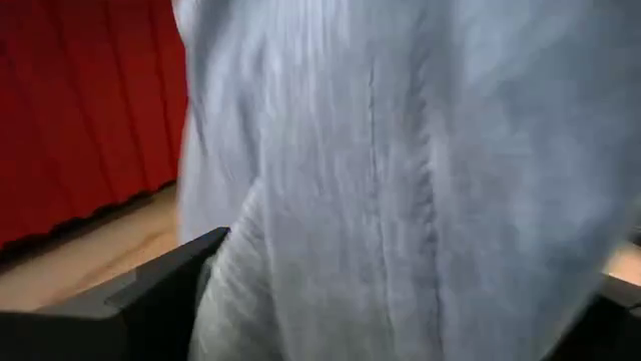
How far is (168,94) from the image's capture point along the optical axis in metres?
0.315

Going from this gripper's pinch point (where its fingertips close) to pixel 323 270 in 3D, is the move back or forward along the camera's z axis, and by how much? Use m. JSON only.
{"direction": "back", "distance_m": 0.040}

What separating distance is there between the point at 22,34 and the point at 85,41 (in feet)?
0.117

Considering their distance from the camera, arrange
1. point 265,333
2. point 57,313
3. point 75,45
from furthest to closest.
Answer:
point 75,45, point 265,333, point 57,313

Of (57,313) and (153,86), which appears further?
(153,86)

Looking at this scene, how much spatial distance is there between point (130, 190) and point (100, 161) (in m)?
0.051

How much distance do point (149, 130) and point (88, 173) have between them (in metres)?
0.067

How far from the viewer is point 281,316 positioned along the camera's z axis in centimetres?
6.9

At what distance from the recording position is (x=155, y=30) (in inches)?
10.89

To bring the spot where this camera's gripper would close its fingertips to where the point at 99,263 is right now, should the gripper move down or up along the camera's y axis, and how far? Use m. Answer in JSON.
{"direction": "down", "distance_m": 0.060}

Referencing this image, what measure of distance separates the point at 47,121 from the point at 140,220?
0.147 m

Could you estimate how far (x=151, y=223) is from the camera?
1.209 ft

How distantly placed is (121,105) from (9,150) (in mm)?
86

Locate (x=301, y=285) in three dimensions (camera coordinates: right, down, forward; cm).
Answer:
(-0.5, 2.2, 6.9)

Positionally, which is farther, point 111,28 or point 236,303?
point 111,28

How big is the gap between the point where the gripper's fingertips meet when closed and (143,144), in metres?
0.293

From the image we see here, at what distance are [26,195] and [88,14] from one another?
160 millimetres

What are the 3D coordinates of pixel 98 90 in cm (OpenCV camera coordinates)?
(-18.8, -7.8, 26.9)

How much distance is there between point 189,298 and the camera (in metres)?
0.075

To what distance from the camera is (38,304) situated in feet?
0.922

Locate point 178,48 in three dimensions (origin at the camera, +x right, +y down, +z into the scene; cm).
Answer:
(-13.4, -12.5, 29.9)

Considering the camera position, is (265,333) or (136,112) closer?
(265,333)

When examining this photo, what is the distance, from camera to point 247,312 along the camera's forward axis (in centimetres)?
6.9

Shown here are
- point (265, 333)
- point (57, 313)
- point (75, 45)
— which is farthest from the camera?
point (75, 45)

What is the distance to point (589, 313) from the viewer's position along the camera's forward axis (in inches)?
2.47

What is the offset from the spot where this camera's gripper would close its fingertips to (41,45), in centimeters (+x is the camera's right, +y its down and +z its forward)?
(-21.2, -11.8, 12.0)

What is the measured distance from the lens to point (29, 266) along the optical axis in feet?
1.002
